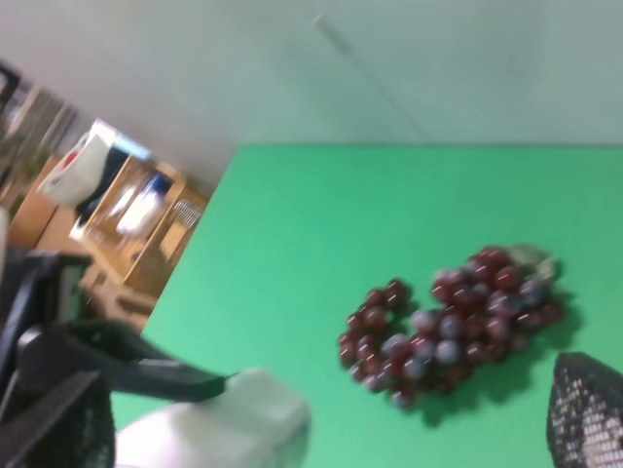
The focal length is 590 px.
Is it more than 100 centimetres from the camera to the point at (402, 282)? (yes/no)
No.
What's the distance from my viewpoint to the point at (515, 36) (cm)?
I'd estimate 44 centimetres.
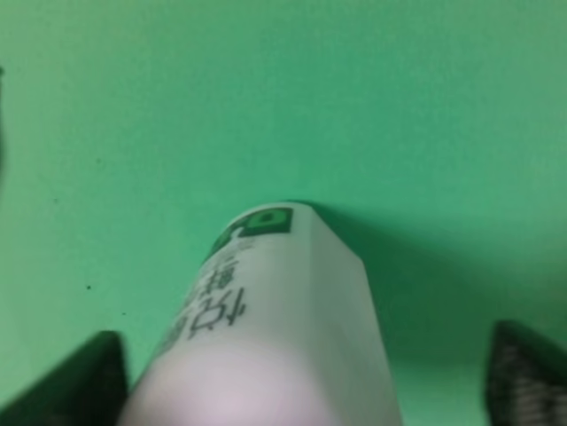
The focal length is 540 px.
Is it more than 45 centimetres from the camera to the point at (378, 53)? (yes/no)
No.
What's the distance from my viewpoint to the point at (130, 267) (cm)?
I'd estimate 21 centimetres.
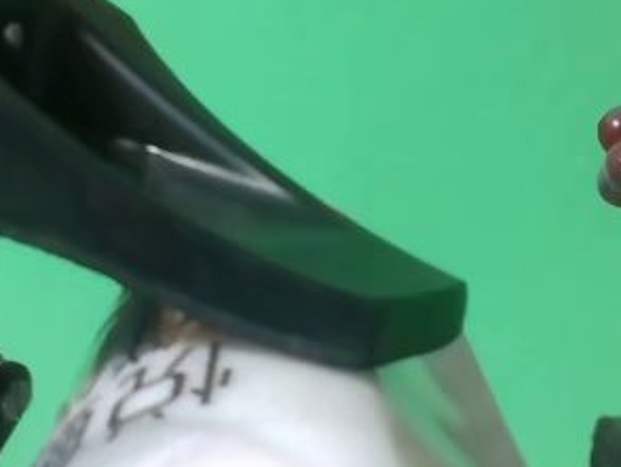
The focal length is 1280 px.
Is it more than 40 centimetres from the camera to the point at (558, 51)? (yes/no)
Yes.
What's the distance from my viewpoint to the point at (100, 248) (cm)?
I'd estimate 12 centimetres.
